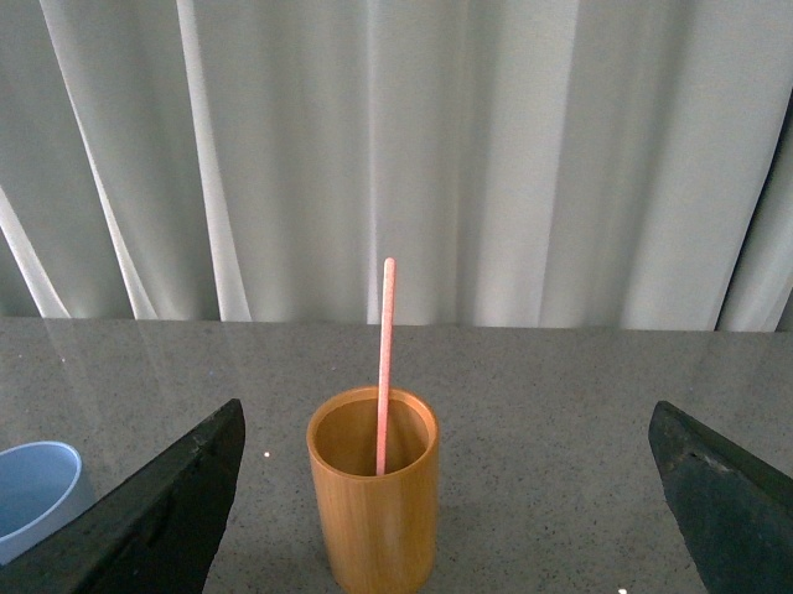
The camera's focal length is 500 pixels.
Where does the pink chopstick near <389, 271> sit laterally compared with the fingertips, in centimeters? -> left by 1.4cm
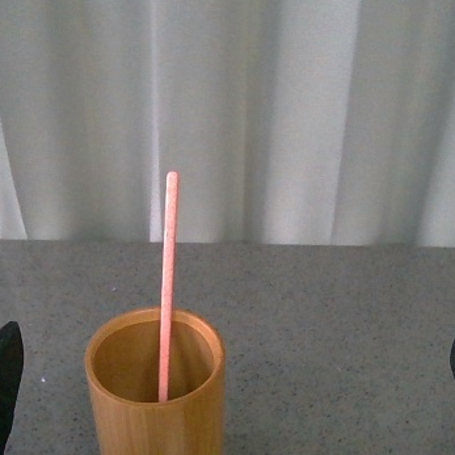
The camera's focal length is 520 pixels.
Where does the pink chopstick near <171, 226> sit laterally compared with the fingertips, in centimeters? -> left by 1.7cm
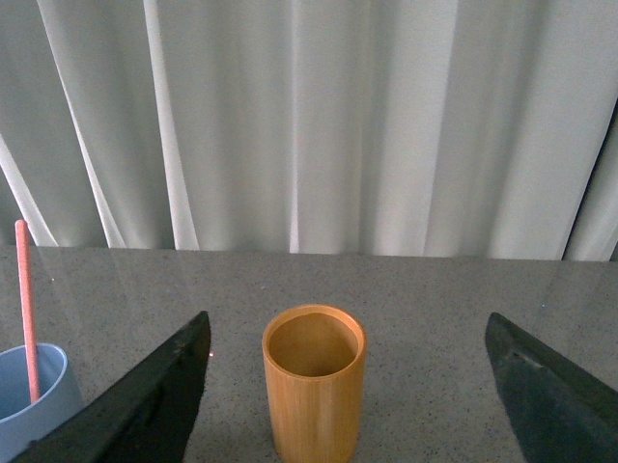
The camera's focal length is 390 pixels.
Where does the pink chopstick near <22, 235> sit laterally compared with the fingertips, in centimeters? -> left by 24.8cm
